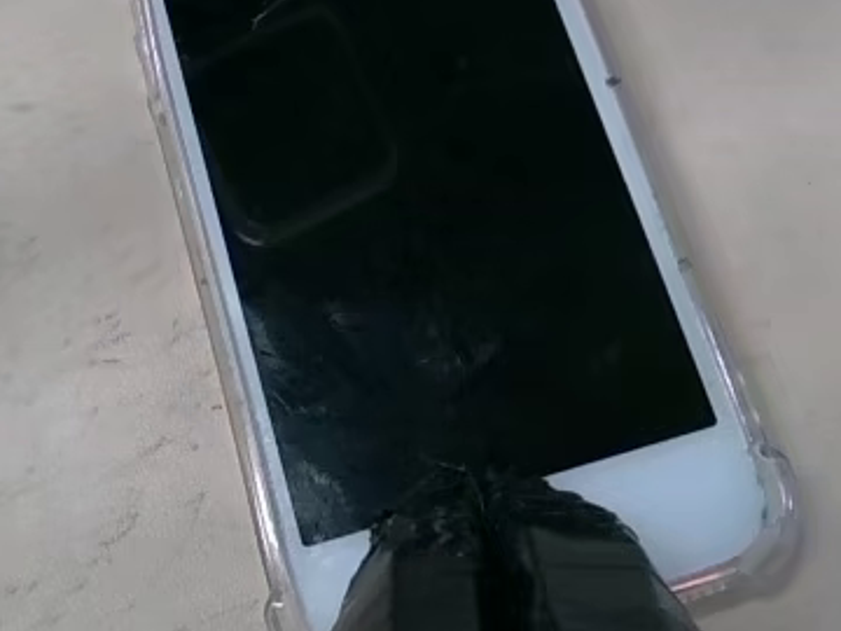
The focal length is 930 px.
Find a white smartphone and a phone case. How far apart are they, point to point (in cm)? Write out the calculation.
White smartphone: pixel (447, 281), depth ≈ 11.3 cm
Phone case: pixel (762, 566), depth ≈ 10.3 cm
Difference in the image plane ≈ 4.8 cm
Depth difference = 11.3 - 10.3 = 1.0 cm
Straight-line distance = sqrt(difference in the image plane^2 + depth difference^2) = sqrt(4.8^2 + 1.0^2) = 4.9 cm
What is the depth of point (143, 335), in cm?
12.1
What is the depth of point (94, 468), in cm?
11.8
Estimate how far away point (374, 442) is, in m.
0.11
